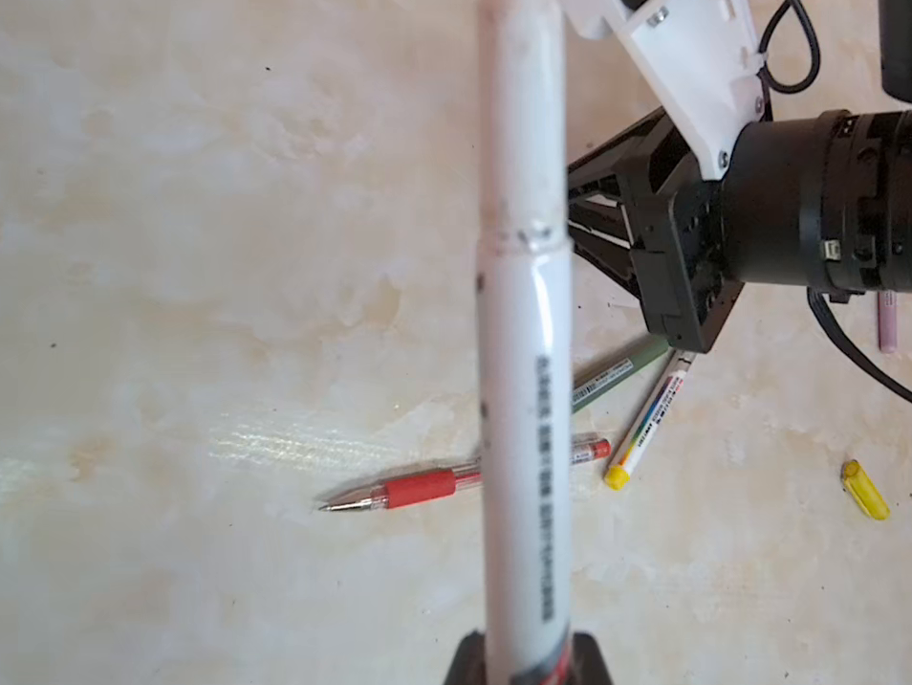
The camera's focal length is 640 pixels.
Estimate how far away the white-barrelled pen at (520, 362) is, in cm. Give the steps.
True size ≈ 1.0 cm
Opposite edges: (479, 362), (571, 362)
Apparent size = 571 − 479 = 92 px
Depth = focal length × true size ÷ apparent size = 640 × 1.0 ÷ 92 = 7.0 cm
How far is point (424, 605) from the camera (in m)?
0.26
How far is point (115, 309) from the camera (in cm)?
22.4
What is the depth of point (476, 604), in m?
0.27
